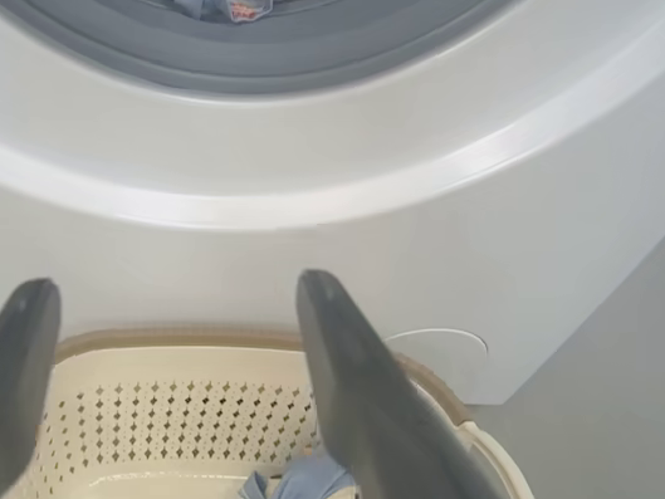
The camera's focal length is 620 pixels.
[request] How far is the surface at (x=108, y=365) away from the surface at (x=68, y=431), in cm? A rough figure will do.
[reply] about 7 centimeters
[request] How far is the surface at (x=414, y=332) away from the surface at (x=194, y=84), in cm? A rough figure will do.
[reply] about 23 centimeters
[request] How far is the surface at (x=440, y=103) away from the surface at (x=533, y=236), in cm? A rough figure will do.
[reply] about 10 centimeters
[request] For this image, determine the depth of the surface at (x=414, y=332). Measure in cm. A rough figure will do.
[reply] about 44 centimeters
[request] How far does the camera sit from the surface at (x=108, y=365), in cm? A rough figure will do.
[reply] about 39 centimeters
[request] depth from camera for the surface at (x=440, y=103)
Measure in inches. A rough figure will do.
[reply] about 13 inches
